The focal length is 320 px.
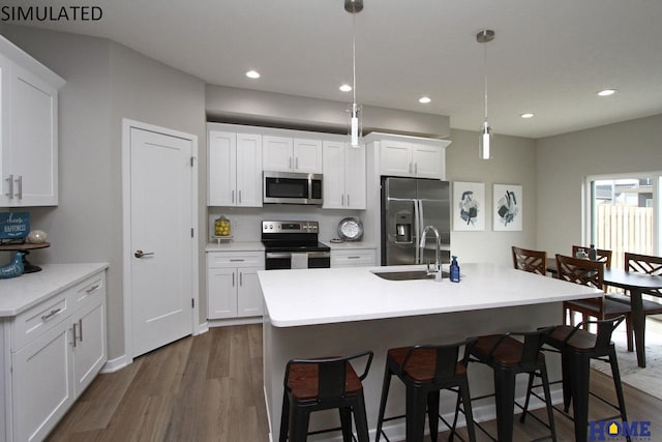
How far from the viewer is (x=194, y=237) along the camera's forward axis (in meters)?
3.26

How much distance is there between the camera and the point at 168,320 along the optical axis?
3.02 m

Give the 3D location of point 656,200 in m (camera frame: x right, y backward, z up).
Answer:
(4.40, -4.29, 0.28)

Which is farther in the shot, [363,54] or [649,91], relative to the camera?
[649,91]

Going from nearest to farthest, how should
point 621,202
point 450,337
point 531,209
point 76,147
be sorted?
point 450,337 < point 76,147 < point 621,202 < point 531,209

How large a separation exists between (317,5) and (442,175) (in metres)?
2.88

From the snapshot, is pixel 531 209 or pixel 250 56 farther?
pixel 531 209

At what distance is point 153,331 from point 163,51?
2.49 meters

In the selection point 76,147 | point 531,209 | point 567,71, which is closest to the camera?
point 76,147

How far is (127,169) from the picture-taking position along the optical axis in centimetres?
267

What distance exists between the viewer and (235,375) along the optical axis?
254 centimetres

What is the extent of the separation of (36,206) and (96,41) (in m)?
1.36

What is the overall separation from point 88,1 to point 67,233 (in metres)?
1.65

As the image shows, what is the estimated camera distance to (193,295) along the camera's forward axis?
3.27 metres

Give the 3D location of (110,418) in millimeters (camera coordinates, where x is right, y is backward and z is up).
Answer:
(-1391, -1999, -1244)

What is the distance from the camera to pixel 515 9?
2.14 meters

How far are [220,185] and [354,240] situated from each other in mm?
1885

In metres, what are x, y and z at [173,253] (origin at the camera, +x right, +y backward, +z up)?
(-1.52, -3.06, -0.31)

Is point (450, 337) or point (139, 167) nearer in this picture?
point (450, 337)

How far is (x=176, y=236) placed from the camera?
3088 millimetres

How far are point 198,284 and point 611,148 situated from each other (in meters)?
6.01

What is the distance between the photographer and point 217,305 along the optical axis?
3.49 metres

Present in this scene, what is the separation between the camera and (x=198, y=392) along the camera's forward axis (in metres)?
2.29
